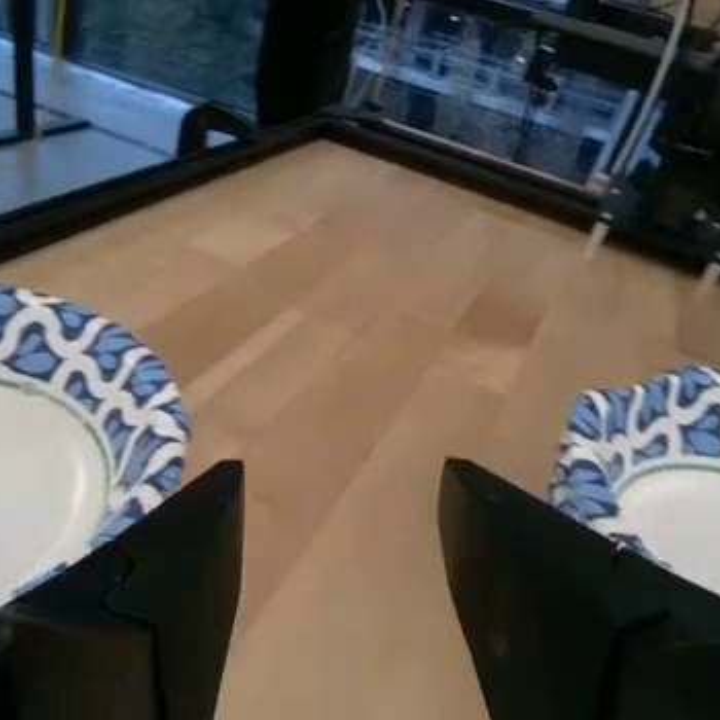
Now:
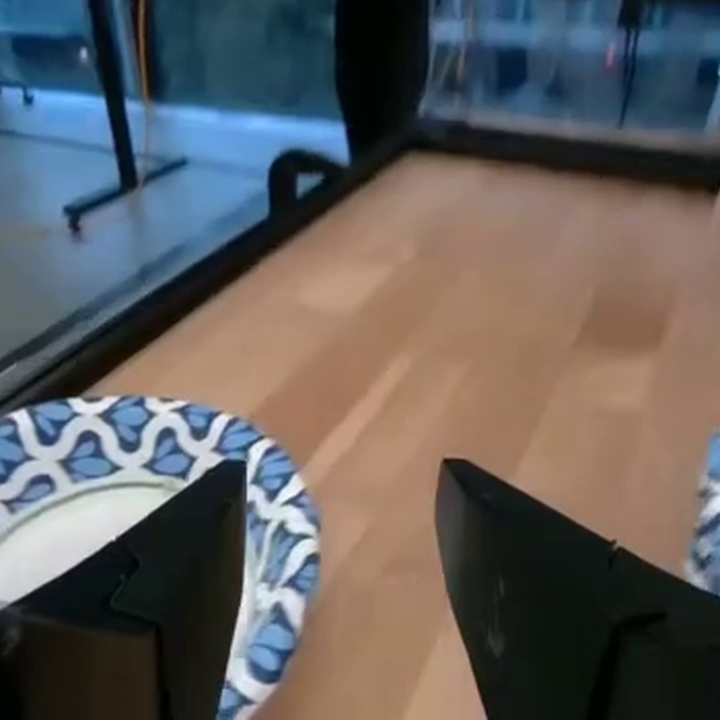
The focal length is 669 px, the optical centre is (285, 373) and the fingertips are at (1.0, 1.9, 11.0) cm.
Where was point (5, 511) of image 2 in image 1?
out of view
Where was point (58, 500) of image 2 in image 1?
out of view
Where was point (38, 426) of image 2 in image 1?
out of view
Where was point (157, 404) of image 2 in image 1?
[29, 296]
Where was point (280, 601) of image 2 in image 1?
[137, 497]
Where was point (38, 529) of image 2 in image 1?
out of view
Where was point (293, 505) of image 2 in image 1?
[163, 410]
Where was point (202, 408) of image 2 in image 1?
[79, 308]
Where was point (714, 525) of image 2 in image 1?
[572, 470]
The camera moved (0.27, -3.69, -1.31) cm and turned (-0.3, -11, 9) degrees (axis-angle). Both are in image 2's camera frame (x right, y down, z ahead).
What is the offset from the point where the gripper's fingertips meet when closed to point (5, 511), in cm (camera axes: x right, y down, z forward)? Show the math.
Same point in image 1: out of view, so can't triangulate
Depth ≈ 30.2 cm
Right of the camera = (x - centre x) * depth / focal length = (5 - 285) * 30.2 / 669 = -12.6 cm
Down from the camera = (y - centre y) * depth / focal length = (511 - 373) * 30.2 / 669 = 6.2 cm
From the fingertips = (right, down, depth) - fingertips = (-12.6, 6.2, 30.2) - (1.0, 1.9, 11.0) = (-13.6, 4.3, 19.2) cm
Is that point where the fingertips would close? no
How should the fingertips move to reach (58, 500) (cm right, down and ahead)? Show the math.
Same point in image 1: out of view, so can't triangulate
Depth ≈ 31.3 cm
Right of the camera = (x - centre x) * depth / focal length = (58 - 285) * 31.3 / 669 = -10.6 cm
Down from the camera = (y - centre y) * depth / focal length = (500 - 373) * 31.3 / 669 = 5.9 cm
From the fingertips = (right, down, depth) - fingertips = (-10.6, 5.9, 31.3) - (1.0, 1.9, 11.0) = (-11.6, 4.0, 20.3) cm
Is that point where the fingertips would close? no
